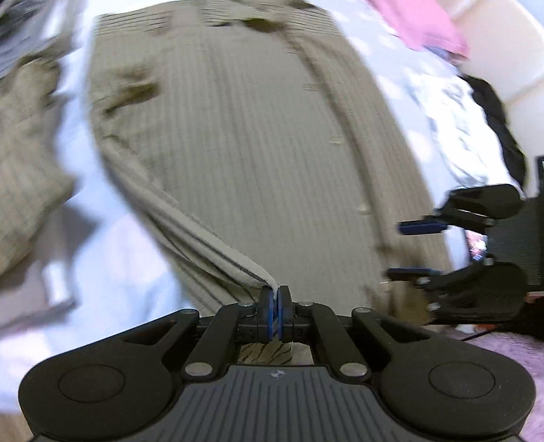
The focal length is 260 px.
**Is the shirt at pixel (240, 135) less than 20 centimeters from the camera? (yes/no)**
No

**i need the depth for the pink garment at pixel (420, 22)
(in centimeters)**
61.8 centimeters

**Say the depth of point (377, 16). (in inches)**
24.7 inches

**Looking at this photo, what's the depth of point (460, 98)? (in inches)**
17.6 inches

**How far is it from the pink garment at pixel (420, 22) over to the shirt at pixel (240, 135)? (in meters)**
0.882 meters

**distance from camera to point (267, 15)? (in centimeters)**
38.6 centimeters

